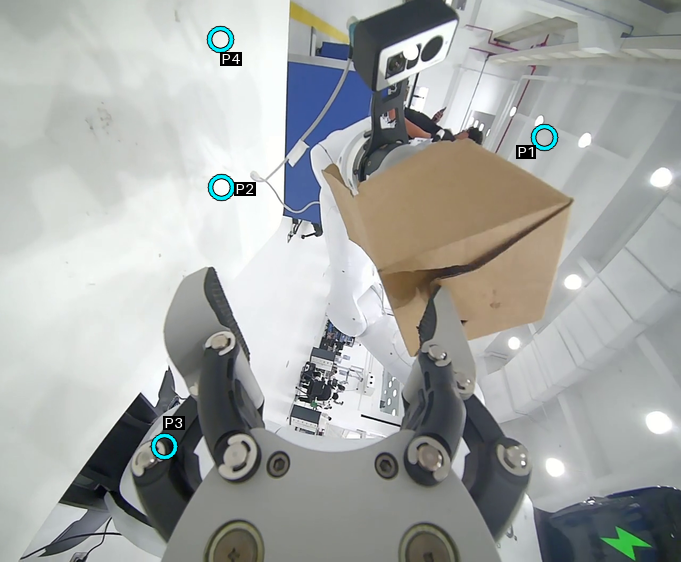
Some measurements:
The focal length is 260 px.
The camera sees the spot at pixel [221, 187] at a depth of 371 mm.
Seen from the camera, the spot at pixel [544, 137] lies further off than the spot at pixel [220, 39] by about 4376 mm.
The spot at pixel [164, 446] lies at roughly 72 mm from the camera.
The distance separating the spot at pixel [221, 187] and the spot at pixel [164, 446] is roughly 374 mm.
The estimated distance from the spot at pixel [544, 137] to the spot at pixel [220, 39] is 6684 mm.
